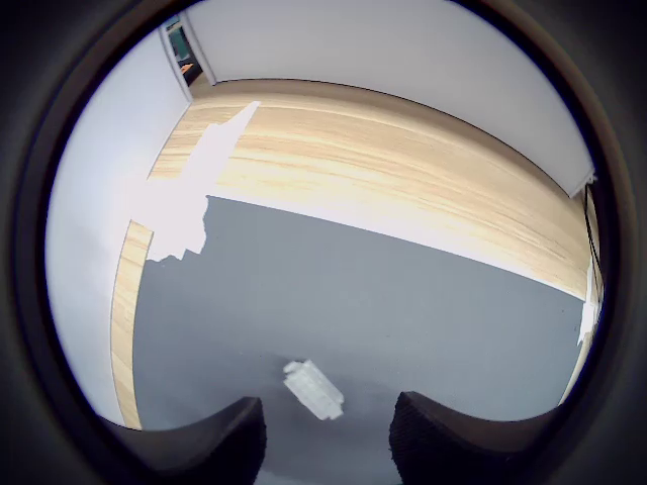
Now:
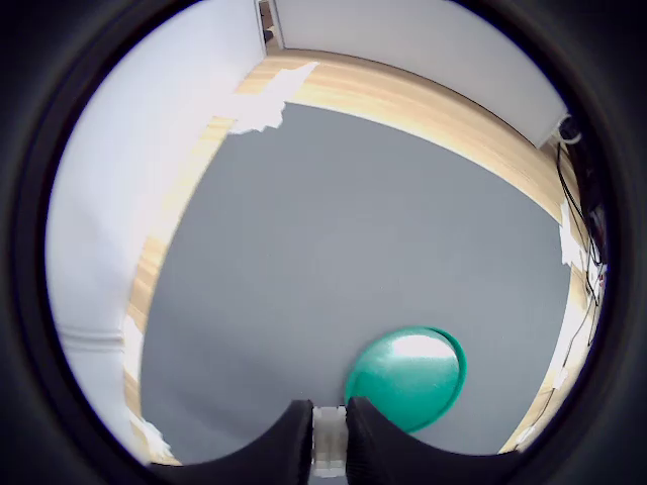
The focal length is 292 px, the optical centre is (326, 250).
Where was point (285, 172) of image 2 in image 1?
[221, 336]
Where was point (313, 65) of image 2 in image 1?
[253, 108]
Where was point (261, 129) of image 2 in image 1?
[180, 256]
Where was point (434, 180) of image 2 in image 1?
[447, 324]
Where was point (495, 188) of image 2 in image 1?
[528, 298]
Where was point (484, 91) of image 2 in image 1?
[518, 125]
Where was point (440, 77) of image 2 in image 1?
[454, 105]
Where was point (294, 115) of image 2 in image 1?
[222, 225]
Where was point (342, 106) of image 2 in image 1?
[295, 196]
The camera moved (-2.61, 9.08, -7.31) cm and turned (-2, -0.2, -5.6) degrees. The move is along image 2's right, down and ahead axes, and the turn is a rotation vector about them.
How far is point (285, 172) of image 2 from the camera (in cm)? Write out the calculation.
Match in image 1: (221, 336)
Lens distortion: too large to triangulate
Depth by eye ~ 20.3 cm
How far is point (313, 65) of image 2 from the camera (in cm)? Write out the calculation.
Match in image 1: (253, 108)
Lens distortion: too large to triangulate
Depth by eye ~ 23.5 cm
